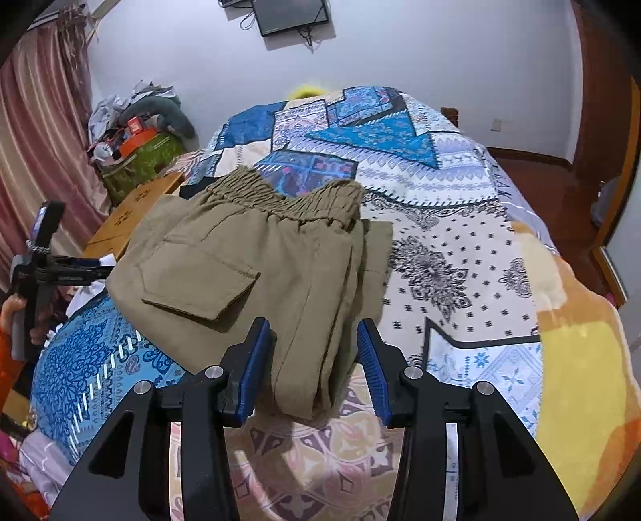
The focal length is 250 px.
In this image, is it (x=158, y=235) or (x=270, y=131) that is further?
(x=270, y=131)

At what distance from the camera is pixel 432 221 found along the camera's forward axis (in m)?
0.306

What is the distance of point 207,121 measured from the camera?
56.61 inches

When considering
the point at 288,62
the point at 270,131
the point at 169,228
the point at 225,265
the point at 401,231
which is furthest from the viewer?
the point at 288,62

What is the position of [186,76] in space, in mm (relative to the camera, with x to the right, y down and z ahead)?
(-871, -1308, 1162)

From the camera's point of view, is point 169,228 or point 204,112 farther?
point 204,112

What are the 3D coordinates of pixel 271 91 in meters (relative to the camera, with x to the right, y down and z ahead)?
(-0.262, -1.106, 1.272)

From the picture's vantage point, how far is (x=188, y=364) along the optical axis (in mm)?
122

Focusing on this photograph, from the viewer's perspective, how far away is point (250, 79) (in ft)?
3.964

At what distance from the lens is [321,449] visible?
9.6 centimetres

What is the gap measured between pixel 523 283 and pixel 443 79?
156.8 cm

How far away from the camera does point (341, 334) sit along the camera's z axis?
0.134 m

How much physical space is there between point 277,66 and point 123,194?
1402 mm

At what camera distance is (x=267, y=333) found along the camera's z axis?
113 mm

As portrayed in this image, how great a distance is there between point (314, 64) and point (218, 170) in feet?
3.551

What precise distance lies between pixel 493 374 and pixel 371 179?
0.308m

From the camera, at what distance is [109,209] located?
1326 mm

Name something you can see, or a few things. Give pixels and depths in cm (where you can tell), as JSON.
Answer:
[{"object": "khaki pants", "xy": [257, 273], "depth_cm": 16.2}, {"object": "patterned bedspread", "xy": [461, 257], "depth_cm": 24.6}, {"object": "green bag", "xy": [140, 160], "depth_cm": 120.4}, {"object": "curtain", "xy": [36, 152]}]
